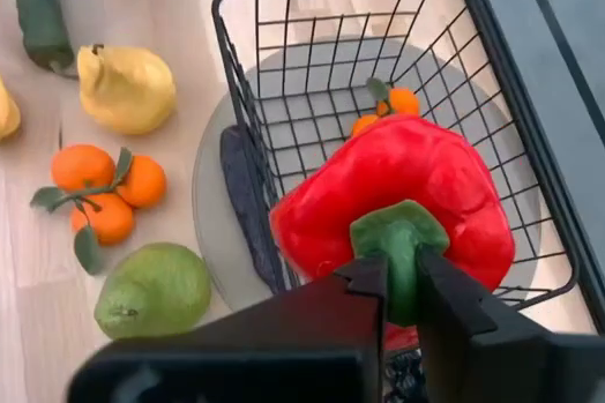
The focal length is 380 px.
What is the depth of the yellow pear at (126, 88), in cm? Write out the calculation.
Real span ≈ 7.0 cm
Edge pixels: (126, 47), (126, 133)
Span in the image = 133 - 47 = 86 px
Distance = focal length * real span / span in the image = 380 * 7.0 / 86 = 30.9 cm
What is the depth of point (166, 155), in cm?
35.4
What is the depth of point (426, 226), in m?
0.108
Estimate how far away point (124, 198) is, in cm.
31.1
